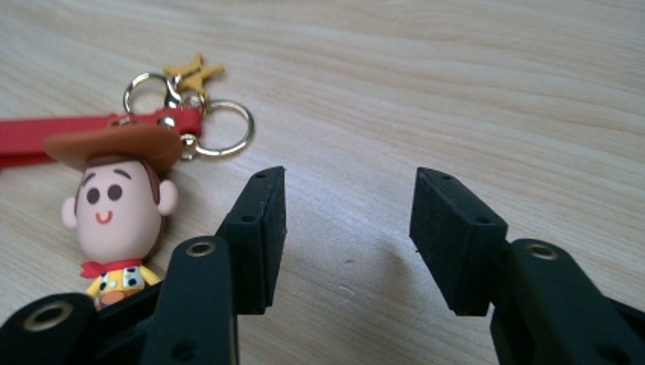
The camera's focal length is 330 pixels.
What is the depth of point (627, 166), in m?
0.137
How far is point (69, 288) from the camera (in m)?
0.108
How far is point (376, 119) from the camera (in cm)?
14.8
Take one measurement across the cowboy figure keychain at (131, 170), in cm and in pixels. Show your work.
True size ≈ 7.8 cm
Edge pixels: (61, 212), (242, 106)
Size in pixels = sqrt((242 - 61)^2 + (212 - 106)^2) = 210 px
